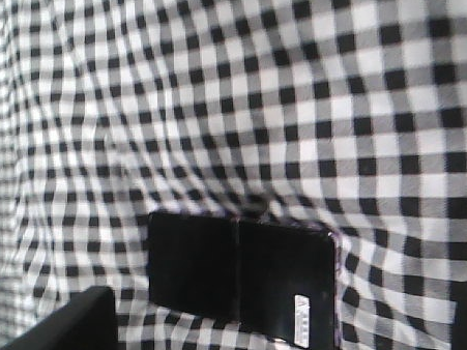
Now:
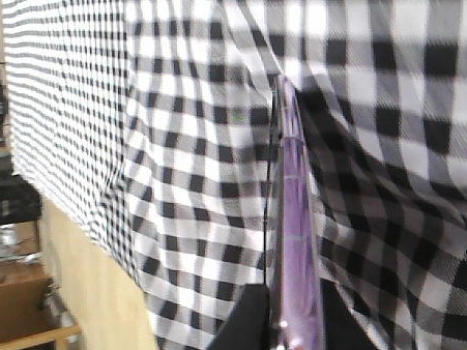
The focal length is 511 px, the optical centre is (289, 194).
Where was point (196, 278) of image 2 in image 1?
hidden
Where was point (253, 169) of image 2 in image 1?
[131, 231]
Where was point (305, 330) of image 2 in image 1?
moved
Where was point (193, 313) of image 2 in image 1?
hidden
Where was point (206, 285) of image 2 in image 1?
hidden
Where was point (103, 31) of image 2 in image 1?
out of view
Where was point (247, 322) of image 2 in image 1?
on the gripper
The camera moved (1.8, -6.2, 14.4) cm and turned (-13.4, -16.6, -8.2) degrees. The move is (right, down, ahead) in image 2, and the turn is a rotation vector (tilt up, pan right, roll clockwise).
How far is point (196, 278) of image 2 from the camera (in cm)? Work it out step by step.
Match in image 1: hidden, so can't triangulate
Depth by eye ~ 30.0 cm
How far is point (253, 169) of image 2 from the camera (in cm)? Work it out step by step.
Match in image 1: (131, 231)
Lens distortion: small
Without the rotation = (131, 231) rotated by (13.4, 16.6, 8.2) degrees = (288, 99)
Disparity in y = 99 - 169 = -70 px
Pixels from centre = 99 - 194 = -95 px
Depth = (focal length * move down - pixels from centre * move ahead) / disparity = (511 * (-6.2) - (-95) * 14.4) / (-70) = (-3168.2 - (-1368)) / (-70) = -1800.2 / (-70) = 25.7 cm
